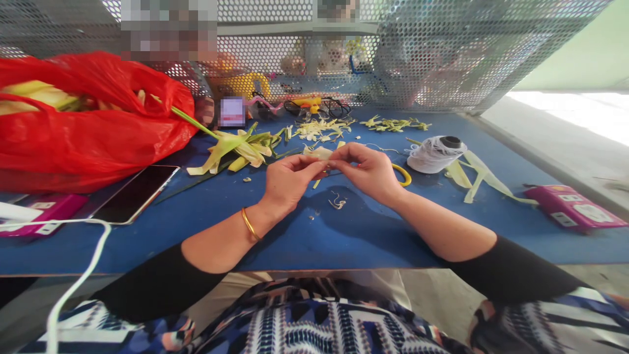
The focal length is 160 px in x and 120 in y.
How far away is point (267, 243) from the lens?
0.248 metres

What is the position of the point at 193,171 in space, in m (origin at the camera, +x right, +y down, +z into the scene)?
(-0.254, -0.013, 0.341)

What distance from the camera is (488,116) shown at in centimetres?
162.5

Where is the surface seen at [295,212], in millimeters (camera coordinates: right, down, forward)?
(-26, 88, 284)

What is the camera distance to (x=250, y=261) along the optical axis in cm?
23.0

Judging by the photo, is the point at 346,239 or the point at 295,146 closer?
the point at 346,239

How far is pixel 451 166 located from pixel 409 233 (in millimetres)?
224

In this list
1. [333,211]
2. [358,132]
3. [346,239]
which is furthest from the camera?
[358,132]

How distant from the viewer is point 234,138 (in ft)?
1.180

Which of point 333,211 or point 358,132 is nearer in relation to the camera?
point 333,211

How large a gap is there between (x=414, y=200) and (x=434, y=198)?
157 mm

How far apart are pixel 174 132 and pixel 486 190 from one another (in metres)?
0.663

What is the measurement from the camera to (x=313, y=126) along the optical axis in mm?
471

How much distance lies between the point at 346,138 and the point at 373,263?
380 mm

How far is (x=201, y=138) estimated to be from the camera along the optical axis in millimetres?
440

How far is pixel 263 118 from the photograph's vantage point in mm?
501

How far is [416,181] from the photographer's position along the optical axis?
33.8 centimetres

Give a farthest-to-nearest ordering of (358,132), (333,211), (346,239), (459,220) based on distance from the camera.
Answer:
(358,132), (333,211), (346,239), (459,220)

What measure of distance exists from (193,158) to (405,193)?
0.469 meters

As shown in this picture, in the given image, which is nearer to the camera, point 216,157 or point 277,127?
point 216,157

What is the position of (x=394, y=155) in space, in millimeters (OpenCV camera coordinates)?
(212, -67, 389)

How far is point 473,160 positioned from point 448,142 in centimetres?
16.1

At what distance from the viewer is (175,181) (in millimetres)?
332
